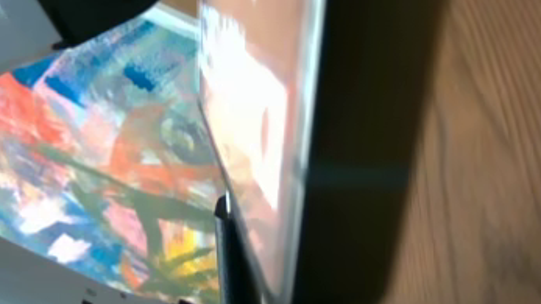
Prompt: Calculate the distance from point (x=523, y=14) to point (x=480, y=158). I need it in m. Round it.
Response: Measured point to point, point (x=523, y=14) and point (x=480, y=158) are 0.12 metres apart.

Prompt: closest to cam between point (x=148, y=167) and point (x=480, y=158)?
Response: Looking at point (x=148, y=167) and point (x=480, y=158), the camera sits closer to point (x=480, y=158).

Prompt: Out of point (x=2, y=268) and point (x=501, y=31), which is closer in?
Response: Of point (x=501, y=31) and point (x=2, y=268), the one nearer the lens is point (x=2, y=268).

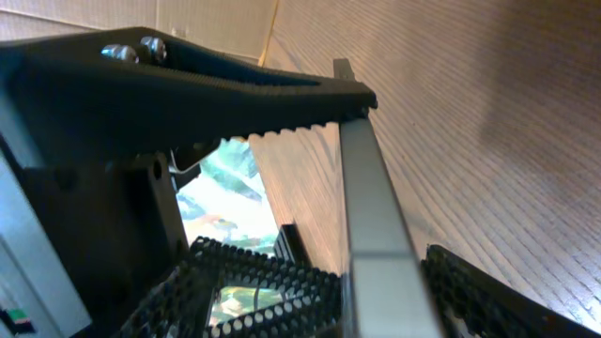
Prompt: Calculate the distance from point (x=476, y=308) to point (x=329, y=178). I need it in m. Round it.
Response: Measured point to point, point (x=476, y=308) and point (x=329, y=178) are 0.31 metres apart.

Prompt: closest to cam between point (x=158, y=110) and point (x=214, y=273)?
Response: Looking at point (x=158, y=110) and point (x=214, y=273), the camera sits closer to point (x=158, y=110).

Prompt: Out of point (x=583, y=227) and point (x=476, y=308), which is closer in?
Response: Of point (x=476, y=308) and point (x=583, y=227), the one nearer the lens is point (x=476, y=308).

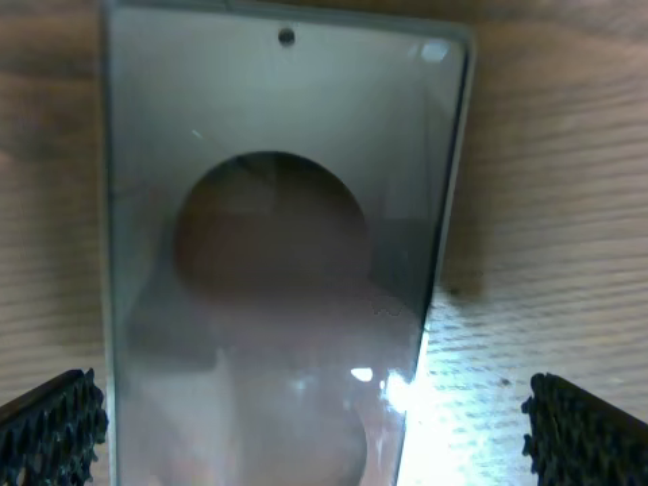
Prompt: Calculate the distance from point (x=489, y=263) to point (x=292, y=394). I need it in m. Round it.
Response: Measured point to point, point (x=489, y=263) and point (x=292, y=394) are 0.06 metres apart.

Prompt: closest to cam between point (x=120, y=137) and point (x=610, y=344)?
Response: Looking at point (x=120, y=137) and point (x=610, y=344), the camera sits closer to point (x=120, y=137).

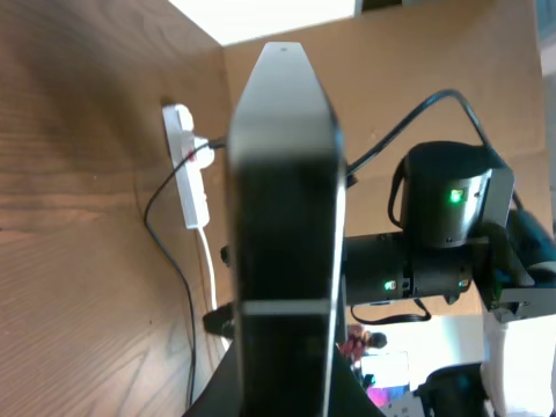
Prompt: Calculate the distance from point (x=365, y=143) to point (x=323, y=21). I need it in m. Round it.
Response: Measured point to point, point (x=365, y=143) and point (x=323, y=21) are 0.33 metres apart.

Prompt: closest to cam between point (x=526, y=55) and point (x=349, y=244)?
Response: Looking at point (x=526, y=55) and point (x=349, y=244), the camera sits closer to point (x=349, y=244).

